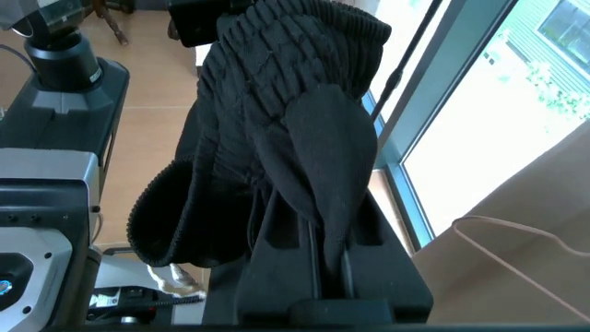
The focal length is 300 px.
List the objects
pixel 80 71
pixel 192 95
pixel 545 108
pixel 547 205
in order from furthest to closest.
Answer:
pixel 192 95, pixel 545 108, pixel 547 205, pixel 80 71

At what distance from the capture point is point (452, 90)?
1170 millimetres

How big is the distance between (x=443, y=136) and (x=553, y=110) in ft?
1.56

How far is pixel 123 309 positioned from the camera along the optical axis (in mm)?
879

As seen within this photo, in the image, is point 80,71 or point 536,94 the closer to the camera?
point 80,71

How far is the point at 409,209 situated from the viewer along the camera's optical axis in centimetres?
141.8

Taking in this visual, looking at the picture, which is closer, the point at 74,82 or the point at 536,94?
the point at 74,82

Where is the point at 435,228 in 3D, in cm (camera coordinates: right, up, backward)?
(64.3, -27.7, -135.3)

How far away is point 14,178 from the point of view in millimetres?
390

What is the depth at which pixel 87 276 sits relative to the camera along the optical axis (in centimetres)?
44.2

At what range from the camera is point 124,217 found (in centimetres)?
125.2

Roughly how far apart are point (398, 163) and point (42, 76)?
146.4cm

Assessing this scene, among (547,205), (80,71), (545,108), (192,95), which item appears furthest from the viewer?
(192,95)

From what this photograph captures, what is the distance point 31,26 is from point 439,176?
4.470 ft

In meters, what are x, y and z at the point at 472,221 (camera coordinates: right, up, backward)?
(0.487, -0.149, -0.810)

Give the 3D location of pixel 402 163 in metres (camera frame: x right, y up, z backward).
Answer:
(0.565, 0.020, -1.562)

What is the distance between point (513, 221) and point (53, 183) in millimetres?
906

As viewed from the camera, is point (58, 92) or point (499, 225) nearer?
point (58, 92)

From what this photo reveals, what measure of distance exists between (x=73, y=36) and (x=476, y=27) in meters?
1.09

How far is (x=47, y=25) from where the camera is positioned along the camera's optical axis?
40.4 cm

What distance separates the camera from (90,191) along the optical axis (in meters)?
0.42

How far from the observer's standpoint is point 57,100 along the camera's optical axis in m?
0.47

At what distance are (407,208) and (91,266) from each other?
1289 millimetres
